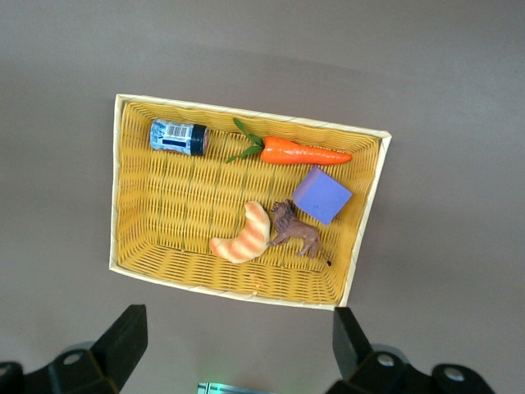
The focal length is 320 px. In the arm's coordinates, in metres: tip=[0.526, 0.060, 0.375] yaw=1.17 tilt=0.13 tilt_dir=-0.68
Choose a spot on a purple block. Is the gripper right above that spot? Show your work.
Purple block: at (320, 194)
Where the gripper would land: (263, 181)
Error right in the image ≈ 0.085 m
Error up in the image ≈ -0.011 m
Image right, in the arm's axes = (cos(yaw), sin(yaw)) = (cos(1.17), sin(1.17)) = (0.390, 0.921)
Image up, in the arm's axes = (-sin(yaw), cos(yaw)) = (-0.921, 0.390)
Move = error right · image right + error up · image up = 0.085 · (0.390, 0.921) + (-0.011) · (-0.921, 0.390) = (0.043, 0.074) m
New position = tip + move = (0.526, 0.060) + (0.043, 0.074) = (0.569, 0.134) m
Distance to move = √(0.043² + 0.074²) = 0.086 m
Lined up (within 0.02 m)? 0.086 ≥ 0.02, so no
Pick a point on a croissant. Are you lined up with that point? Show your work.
Croissant: at (250, 244)
Where the gripper would land: (263, 181)
Error right in the image ≈ -0.021 m
Error up in the image ≈ -0.098 m
Image right, in the arm's axes = (cos(yaw), sin(yaw)) = (cos(1.17), sin(1.17)) = (0.390, 0.921)
Image up, in the arm's axes = (-sin(yaw), cos(yaw)) = (-0.921, 0.390)
Move = error right · image right + error up · image up = -0.021 · (0.390, 0.921) + (-0.098) · (-0.921, 0.390) = (0.082, -0.058) m
New position = tip + move = (0.526, 0.060) + (0.082, -0.058) = (0.608, 0.002) m
Distance to move = √(0.082² + (-0.058)²) = 0.100 m
Lined up (within 0.02 m)? 0.100 ≥ 0.02, so no
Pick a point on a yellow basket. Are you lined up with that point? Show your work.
Yellow basket: at (175, 200)
Where the gripper would land: (263, 181)
Error right in the image ≈ -0.148 m
Error up in the image ≈ -0.032 m
Image right, in the arm's axes = (cos(yaw), sin(yaw)) = (cos(1.17), sin(1.17)) = (0.390, 0.921)
Image up, in the arm's axes = (-sin(yaw), cos(yaw)) = (-0.921, 0.390)
Move = error right · image right + error up · image up = -0.148 · (0.390, 0.921) + (-0.032) · (-0.921, 0.390) = (-0.028, -0.149) m
New position = tip + move = (0.526, 0.060) + (-0.028, -0.149) = (0.498, -0.089) m
Distance to move = √((-0.028)² + (-0.149)²) = 0.152 m
Lined up (within 0.02 m)? 0.152 ≥ 0.02, so no
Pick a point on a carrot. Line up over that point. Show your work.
Carrot: at (277, 151)
Where the gripper would land: (263, 181)
Error right in the image ≈ 0.023 m
Error up in the image ≈ 0.052 m
Image right, in the arm's axes = (cos(yaw), sin(yaw)) = (cos(1.17), sin(1.17)) = (0.390, 0.921)
Image up, in the arm's axes = (-sin(yaw), cos(yaw)) = (-0.921, 0.390)
Move = error right · image right + error up · image up = 0.023 · (0.390, 0.921) + 0.052 · (-0.921, 0.390) = (-0.039, 0.041) m
New position = tip + move = (0.526, 0.060) + (-0.039, 0.041) = (0.487, 0.101) m
Distance to move = √((-0.039)² + 0.041²) = 0.057 m
Already lined up (within 0.02 m)? 0.057 ≥ 0.02, so no
